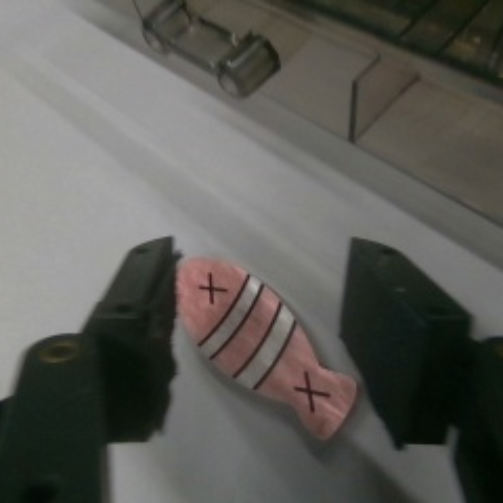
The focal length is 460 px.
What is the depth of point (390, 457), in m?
0.100
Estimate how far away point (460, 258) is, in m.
0.118
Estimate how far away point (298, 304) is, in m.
0.121
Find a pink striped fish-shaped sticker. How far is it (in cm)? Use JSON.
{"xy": [239, 319], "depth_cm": 11.8}
